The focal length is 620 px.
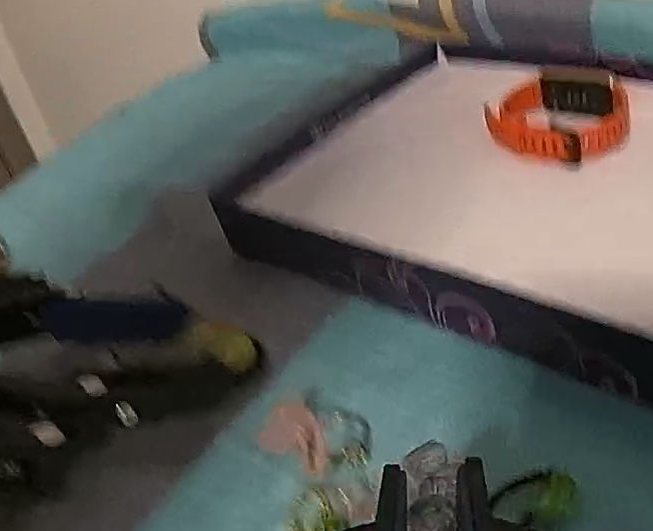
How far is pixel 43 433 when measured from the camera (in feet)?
0.465

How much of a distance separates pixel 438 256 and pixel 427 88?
6.30 inches

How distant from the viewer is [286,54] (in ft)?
1.821

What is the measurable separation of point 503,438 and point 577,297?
0.064 m

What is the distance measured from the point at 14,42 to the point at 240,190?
1.253 meters

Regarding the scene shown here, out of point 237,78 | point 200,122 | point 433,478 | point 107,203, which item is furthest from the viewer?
point 237,78

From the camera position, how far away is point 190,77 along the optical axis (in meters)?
0.587

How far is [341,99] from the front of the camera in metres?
0.330

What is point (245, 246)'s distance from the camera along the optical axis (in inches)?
11.14

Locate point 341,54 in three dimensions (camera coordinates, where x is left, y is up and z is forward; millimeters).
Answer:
(-8, 185, 517)

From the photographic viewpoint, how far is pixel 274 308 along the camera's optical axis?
25.5 centimetres

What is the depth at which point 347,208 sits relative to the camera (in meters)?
0.294

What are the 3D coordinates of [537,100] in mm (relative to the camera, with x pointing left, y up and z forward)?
(-110, 91, 309)

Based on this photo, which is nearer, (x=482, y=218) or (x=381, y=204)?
(x=482, y=218)

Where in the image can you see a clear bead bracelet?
(428,521)

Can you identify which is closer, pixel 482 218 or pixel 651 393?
pixel 651 393

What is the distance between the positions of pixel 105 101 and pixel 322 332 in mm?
949

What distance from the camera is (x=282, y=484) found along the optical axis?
0.184m
